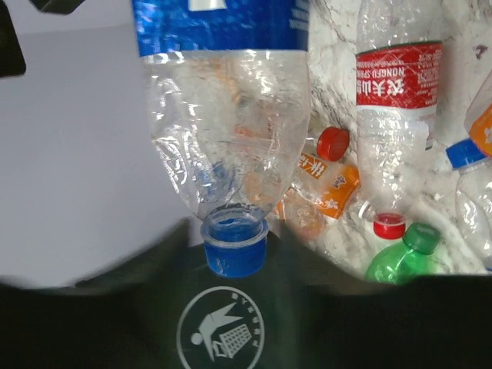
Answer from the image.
**Question:** How far forward until the jaws are level with the green bottle at (405, 260)?
**Answer:** 6.0 cm

**Question:** How far in front of the end effector tip, along its axis, is the blue-capped bottle at (224, 61)?
**Answer:** 0.9 cm

**Question:** Check: the green bottle at (405, 260) lies to the left of the end effector? Yes or no?
**Answer:** No

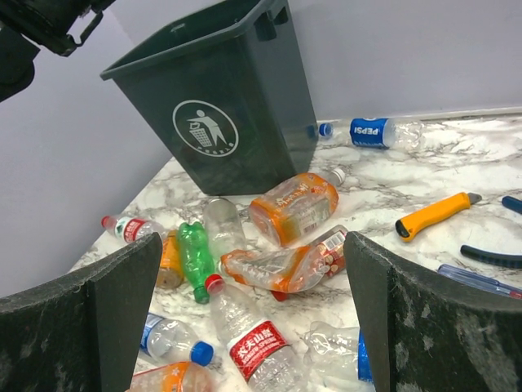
**Question:** How far forward until the jaws are level with the yellow handle?
**Answer:** 22.0 cm

**Question:** How far in front of the end effector tip, along its axis, is the label at (250, 349)?
**Answer:** 3.5 cm

**Question:** Check: the label at (250, 349) lies to the left of the end effector? Yes or no?
**Answer:** Yes

